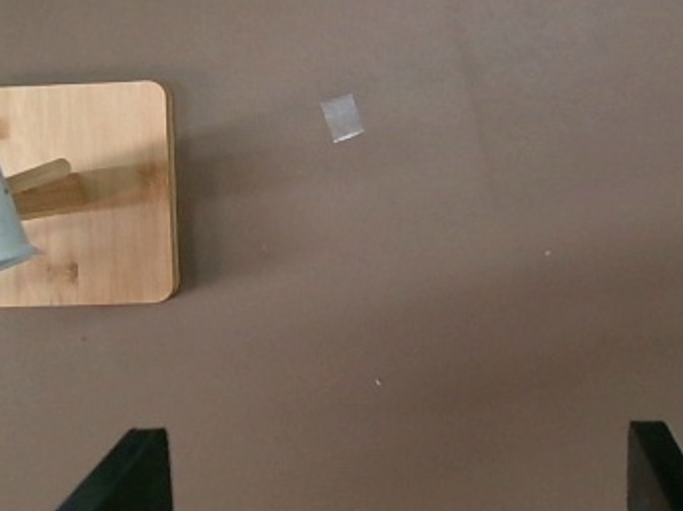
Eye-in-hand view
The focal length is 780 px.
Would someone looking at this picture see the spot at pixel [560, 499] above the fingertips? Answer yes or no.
no
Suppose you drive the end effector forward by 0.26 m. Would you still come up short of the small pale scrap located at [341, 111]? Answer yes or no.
yes
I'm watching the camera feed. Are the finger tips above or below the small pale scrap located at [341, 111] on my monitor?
below
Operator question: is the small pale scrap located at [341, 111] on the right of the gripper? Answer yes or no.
no
